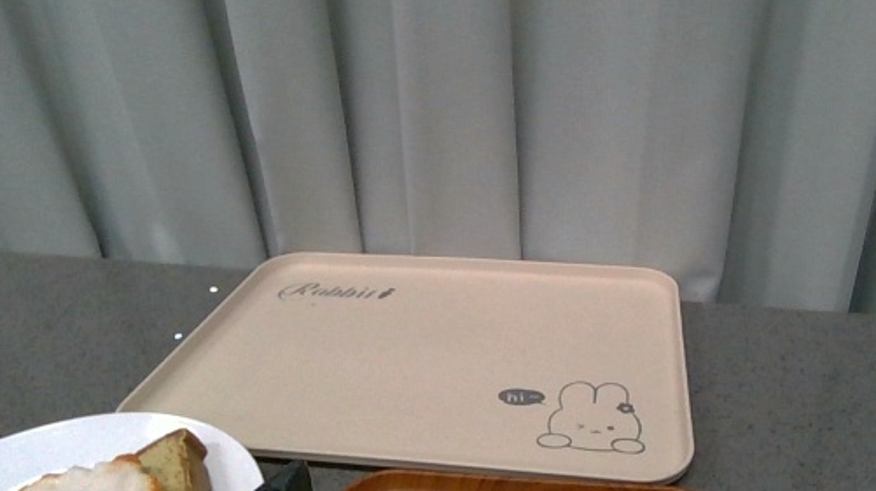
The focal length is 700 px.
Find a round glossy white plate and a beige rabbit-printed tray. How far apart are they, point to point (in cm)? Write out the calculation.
Round glossy white plate: at (9, 462), depth ~ 40.0 cm
Beige rabbit-printed tray: at (436, 364), depth ~ 51.6 cm
Difference across the image ~ 23.8 cm
Depth difference = 51.6 - 40.0 = 11.6 cm
Straight-line distance = sqrt(difference across the image**2 + depth difference**2) = sqrt(23.8**2 + 11.6**2) = 26.5 cm
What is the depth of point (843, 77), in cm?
50.4
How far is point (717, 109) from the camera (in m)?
0.526
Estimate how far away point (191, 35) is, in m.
0.545
